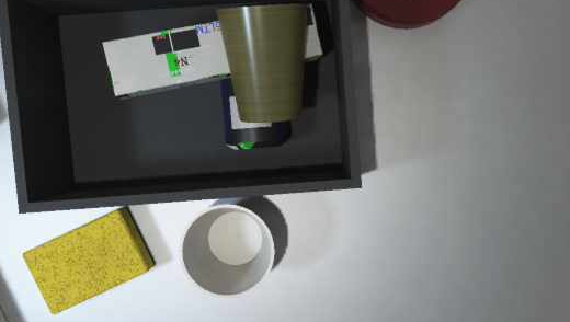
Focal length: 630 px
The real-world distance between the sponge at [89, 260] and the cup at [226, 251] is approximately 138mm.
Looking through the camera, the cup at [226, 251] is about 677mm away.
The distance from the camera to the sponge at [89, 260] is 650mm.
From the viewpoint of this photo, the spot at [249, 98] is 556mm away.
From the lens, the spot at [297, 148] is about 672mm away.
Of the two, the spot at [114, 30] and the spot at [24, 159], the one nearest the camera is the spot at [24, 159].
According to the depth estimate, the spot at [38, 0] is 599mm from the camera.
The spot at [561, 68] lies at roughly 664mm from the camera.
